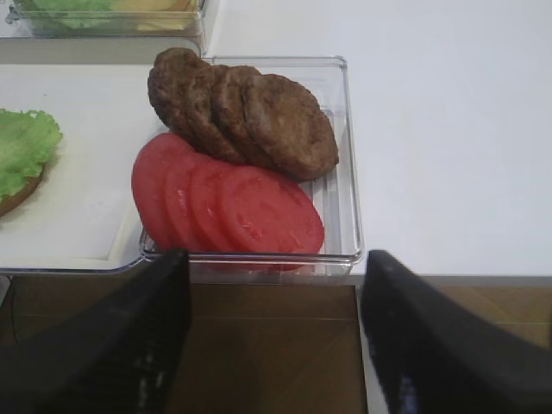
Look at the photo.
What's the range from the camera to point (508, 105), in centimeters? About 38.5 centimeters
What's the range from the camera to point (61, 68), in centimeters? About 42.6 centimeters
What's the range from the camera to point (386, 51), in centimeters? About 43.6 centimeters
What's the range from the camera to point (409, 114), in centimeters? About 38.0 centimeters
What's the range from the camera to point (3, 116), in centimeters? About 35.7 centimeters
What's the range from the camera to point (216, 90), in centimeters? About 30.4 centimeters
